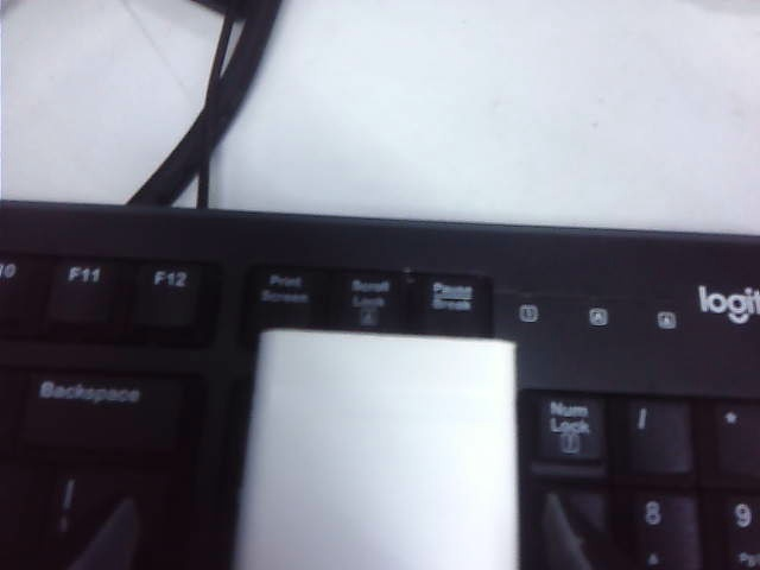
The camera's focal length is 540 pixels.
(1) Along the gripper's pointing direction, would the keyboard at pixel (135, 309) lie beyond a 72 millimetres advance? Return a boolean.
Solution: false
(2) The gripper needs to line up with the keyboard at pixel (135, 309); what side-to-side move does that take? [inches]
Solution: left: 1.8 inches
